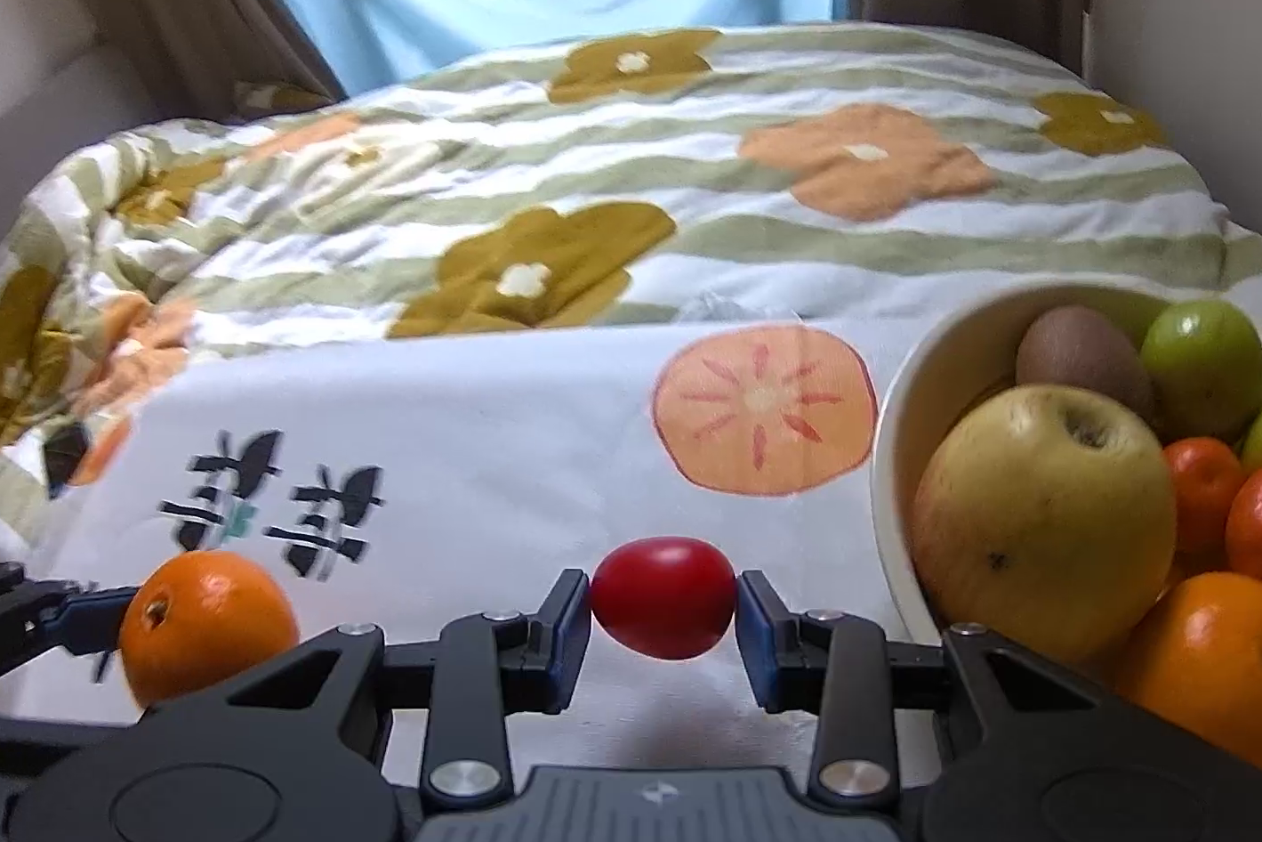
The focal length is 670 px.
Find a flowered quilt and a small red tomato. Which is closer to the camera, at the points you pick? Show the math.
Flowered quilt: at (604, 176), depth ≈ 72.6 cm
Small red tomato: at (663, 599), depth ≈ 12.9 cm
Compare the depths: 12.9 < 72.6
Answer: small red tomato
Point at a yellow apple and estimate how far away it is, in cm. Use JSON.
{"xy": [1044, 514], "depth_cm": 12.8}
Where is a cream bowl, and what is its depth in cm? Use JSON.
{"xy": [893, 452], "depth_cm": 17.7}
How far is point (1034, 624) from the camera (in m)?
0.132
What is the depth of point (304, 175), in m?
0.872
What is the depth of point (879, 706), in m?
0.071
